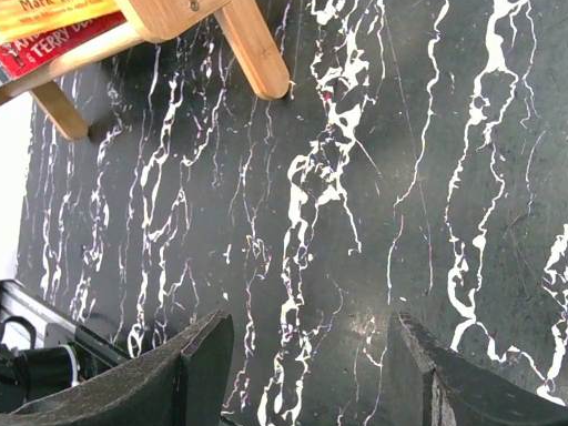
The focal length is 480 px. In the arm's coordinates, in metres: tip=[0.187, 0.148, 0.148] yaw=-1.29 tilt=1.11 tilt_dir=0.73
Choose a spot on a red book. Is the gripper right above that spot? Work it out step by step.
Red book: pixel (18, 56)
Spot straight below the gripper: (488, 311)
Gap right in the image ≈ -0.349 m
Gap up in the image ≈ 0.215 m
Image right, in the arm's axes = (cos(yaw), sin(yaw)) = (cos(-1.29), sin(-1.29)) = (0.277, -0.961)
Image up, in the arm's axes = (-sin(yaw), cos(yaw)) = (0.961, 0.277)
Move = gap right × image right + gap up × image up = -0.349 × (0.277, -0.961) + 0.215 × (0.961, 0.277) = (0.110, 0.395) m
Target = tip + move = (0.187, 0.148) + (0.110, 0.395) = (0.297, 0.543) m
Distance to move = √(0.110² + 0.395²) = 0.410 m
Lined up (within 0.02 m)? 0.410 ≥ 0.02, so no
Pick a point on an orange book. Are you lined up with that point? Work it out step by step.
Orange book: pixel (18, 16)
Spot straight below the gripper: (488, 311)
Gap right in the image ≈ -0.303 m
Gap up in the image ≈ 0.225 m
Image right, in the arm's axes = (cos(yaw), sin(yaw)) = (cos(-1.29), sin(-1.29)) = (0.277, -0.961)
Image up, in the arm's axes = (-sin(yaw), cos(yaw)) = (0.961, 0.277)
Move = gap right × image right + gap up × image up = -0.303 × (0.277, -0.961) + 0.225 × (0.961, 0.277) = (0.132, 0.354) m
Target = tip + move = (0.187, 0.148) + (0.132, 0.354) = (0.319, 0.502) m
Distance to move = √(0.132² + 0.354²) = 0.378 m
Lined up (within 0.02 m)? 0.378 ≥ 0.02, so no
